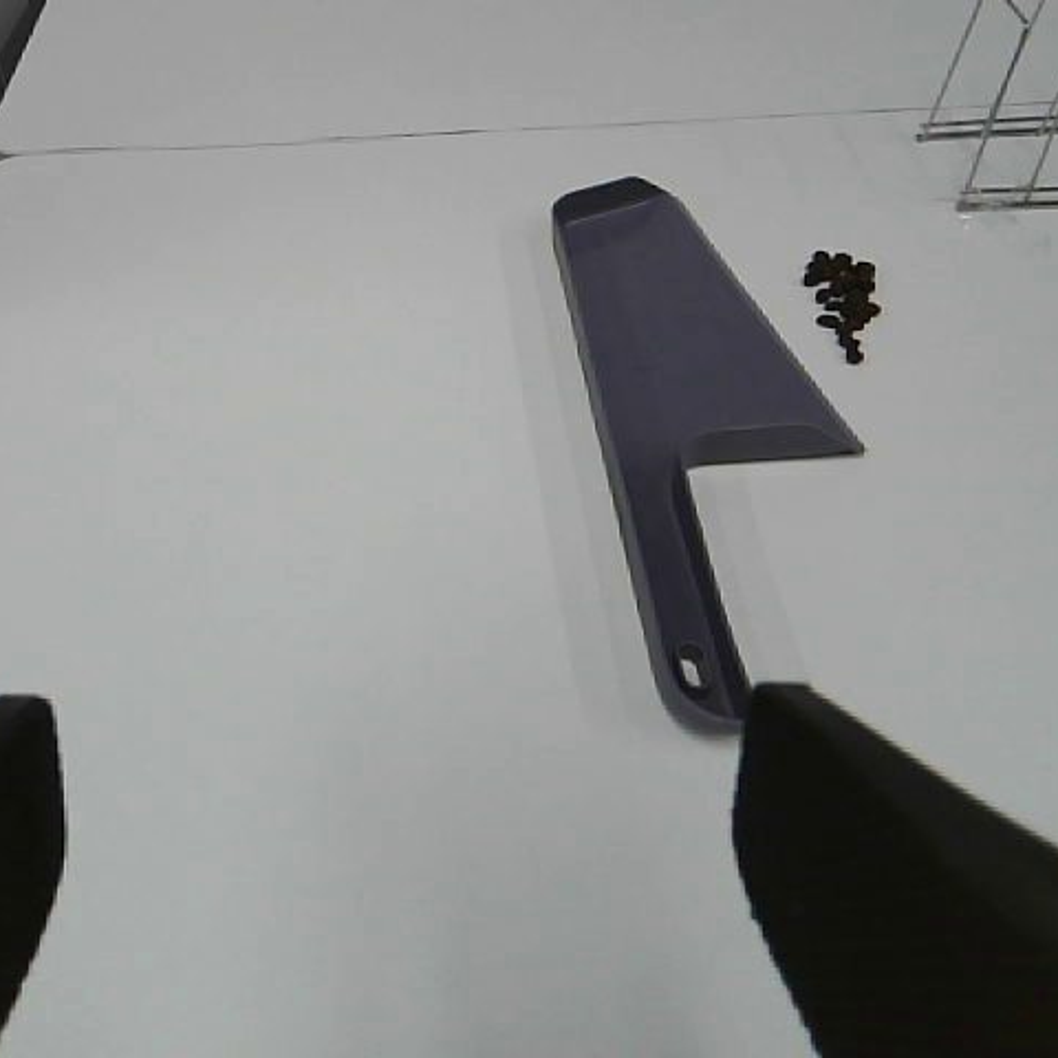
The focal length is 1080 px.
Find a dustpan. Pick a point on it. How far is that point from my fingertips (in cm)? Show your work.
Where the fingertips would meet: pixel (394, 766), depth ≈ 12.1 cm
Dustpan: pixel (688, 395), depth ≈ 50.3 cm
Forward = object depth - fingertip depth = 50.3 - 12.1 = 38.2 cm
Right of the fingertips ≈ 13.6 cm
Down from the fingertips ≈ -7.1 cm
Total distance = √(forward² + right² + down²) = √(38.2² + 13.6² + (-7.1)²) = 41.2 cm
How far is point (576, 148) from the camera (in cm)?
65.6
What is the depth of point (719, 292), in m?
0.552
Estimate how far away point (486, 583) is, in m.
0.443
